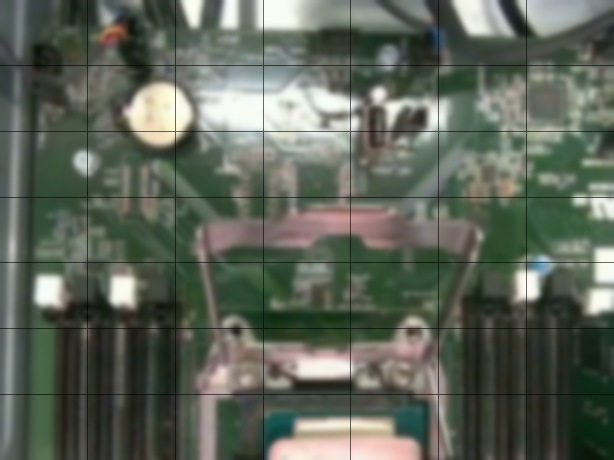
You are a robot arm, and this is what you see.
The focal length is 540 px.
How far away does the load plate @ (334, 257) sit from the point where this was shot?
6.8 inches or so.
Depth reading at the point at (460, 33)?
6.2 inches from the camera.
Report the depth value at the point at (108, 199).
The point at (108, 199) sits about 6.8 inches away.
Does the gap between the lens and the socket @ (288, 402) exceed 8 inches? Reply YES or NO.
NO
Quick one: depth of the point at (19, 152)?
Depth: 6.6 inches.
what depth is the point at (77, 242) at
Roughly 6.7 inches from the viewpoint.
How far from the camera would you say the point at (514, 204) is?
It's about 6.9 inches away.
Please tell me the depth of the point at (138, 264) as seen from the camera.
Approximately 6.7 inches.
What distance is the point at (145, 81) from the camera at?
I'd say 7.0 inches.
